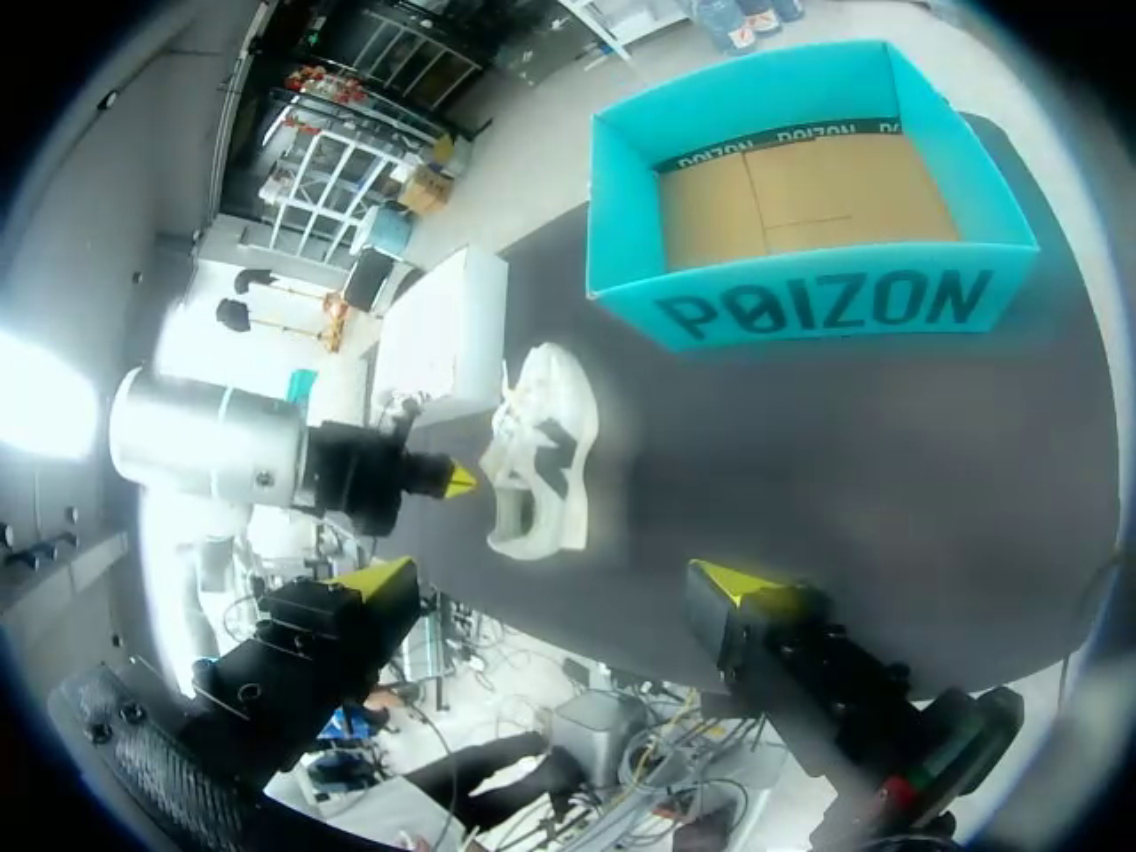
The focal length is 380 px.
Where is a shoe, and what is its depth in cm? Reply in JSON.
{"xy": [545, 421], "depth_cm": 46.4}
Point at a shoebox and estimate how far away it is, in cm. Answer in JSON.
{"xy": [794, 194], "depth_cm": 31.3}
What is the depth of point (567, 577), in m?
0.492
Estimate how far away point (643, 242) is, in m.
0.395
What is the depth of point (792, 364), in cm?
32.6
